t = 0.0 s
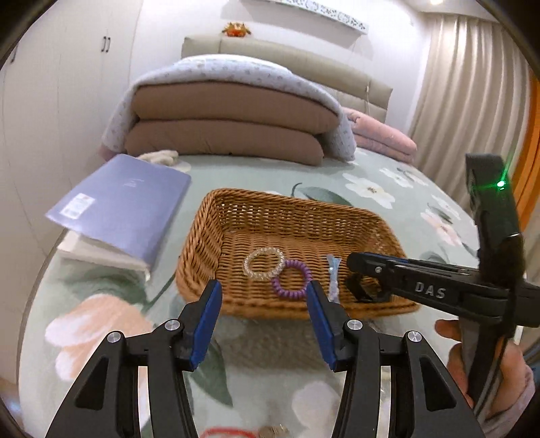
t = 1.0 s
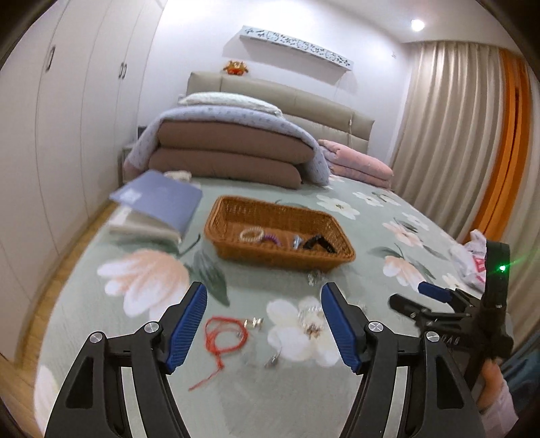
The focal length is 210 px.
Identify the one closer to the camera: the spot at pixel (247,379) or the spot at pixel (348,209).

The spot at pixel (247,379)

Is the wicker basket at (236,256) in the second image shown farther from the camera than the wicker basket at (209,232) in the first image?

Yes

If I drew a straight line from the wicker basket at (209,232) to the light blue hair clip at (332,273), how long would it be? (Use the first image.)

Approximately 0.166 meters

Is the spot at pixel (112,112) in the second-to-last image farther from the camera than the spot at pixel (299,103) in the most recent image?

No

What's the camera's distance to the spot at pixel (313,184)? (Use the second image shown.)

Approximately 1.006 meters

